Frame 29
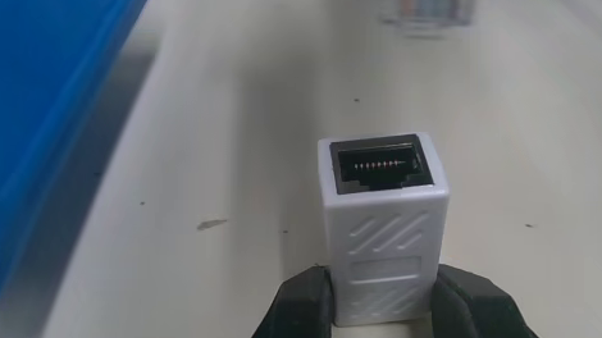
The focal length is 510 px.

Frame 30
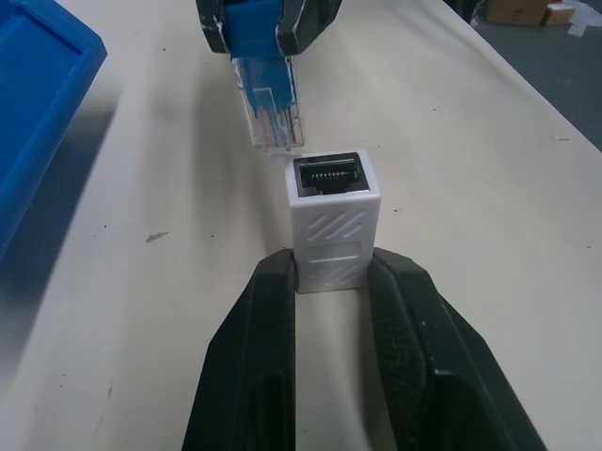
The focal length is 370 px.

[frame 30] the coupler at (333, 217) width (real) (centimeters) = 1.9
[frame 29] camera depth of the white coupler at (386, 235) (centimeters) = 8.6
